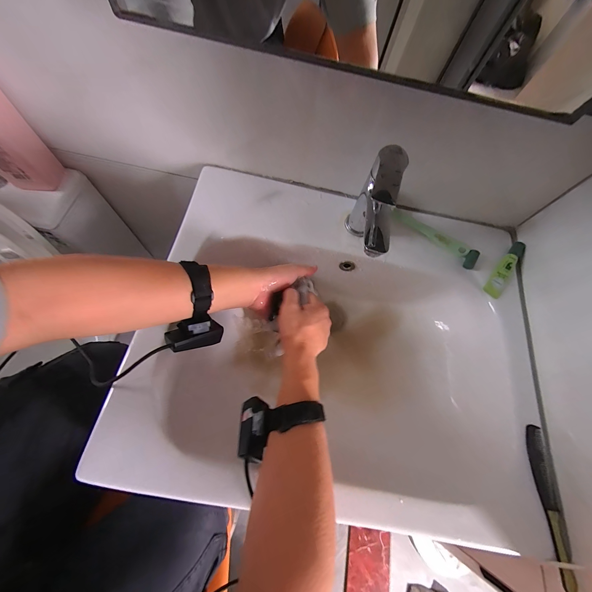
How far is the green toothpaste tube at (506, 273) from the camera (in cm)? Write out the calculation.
Opposite edges: (521, 241), (489, 295)
Actual span: about 11.2 cm
Span in the image = sqrt((521 - 489)^2 + (295 - 241)^2) = 63 px
Focal length: about 260 px
Distance from the camera = focal length * actual span / span in the image = 260 * 11.2 / 63 = 46.2 cm
